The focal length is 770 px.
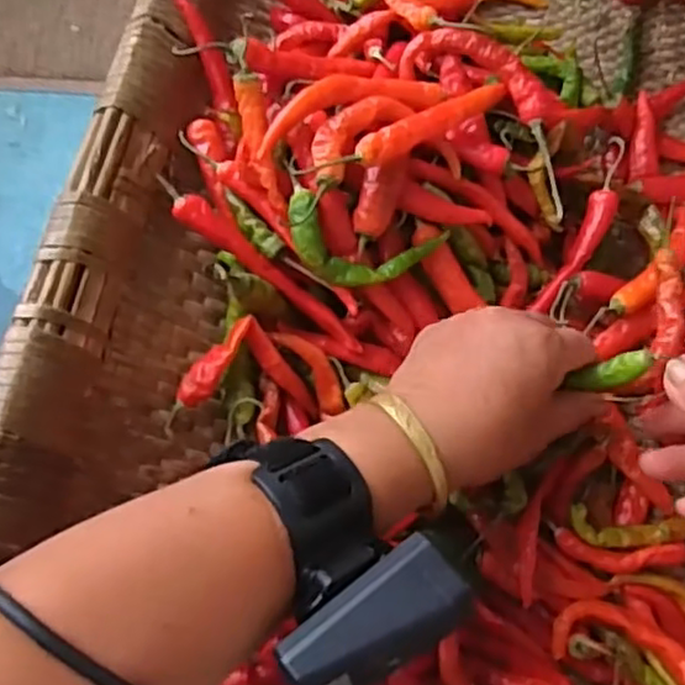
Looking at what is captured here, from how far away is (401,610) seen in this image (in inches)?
10.62

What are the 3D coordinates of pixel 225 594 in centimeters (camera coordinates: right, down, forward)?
(-4.0, 8.5, 26.2)

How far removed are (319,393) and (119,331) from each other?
104mm

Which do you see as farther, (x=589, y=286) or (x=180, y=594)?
(x=589, y=286)

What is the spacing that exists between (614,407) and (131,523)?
0.841ft

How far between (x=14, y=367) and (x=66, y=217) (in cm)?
7.5

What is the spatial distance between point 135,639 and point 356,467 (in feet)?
0.321

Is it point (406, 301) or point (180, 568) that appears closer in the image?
point (180, 568)

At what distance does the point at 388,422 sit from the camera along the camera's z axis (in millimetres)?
314

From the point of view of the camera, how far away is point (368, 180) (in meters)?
0.382

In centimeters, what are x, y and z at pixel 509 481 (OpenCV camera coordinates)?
(8.5, 7.1, 38.6)

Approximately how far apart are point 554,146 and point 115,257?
232 mm

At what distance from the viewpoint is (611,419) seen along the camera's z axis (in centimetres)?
39.7

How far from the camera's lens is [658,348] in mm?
375

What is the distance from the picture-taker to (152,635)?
0.246 m

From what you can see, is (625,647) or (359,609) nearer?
(359,609)

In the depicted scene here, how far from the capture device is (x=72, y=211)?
0.365m

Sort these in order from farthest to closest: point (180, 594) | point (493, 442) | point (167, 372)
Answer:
point (167, 372)
point (493, 442)
point (180, 594)

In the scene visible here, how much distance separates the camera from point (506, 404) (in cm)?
31.7

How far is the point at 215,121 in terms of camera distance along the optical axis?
1.407 ft

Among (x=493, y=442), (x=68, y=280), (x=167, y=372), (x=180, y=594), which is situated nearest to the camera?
(x=180, y=594)

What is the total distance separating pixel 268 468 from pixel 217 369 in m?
0.107

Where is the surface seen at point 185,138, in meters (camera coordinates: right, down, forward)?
(-0.084, -0.109, 0.417)
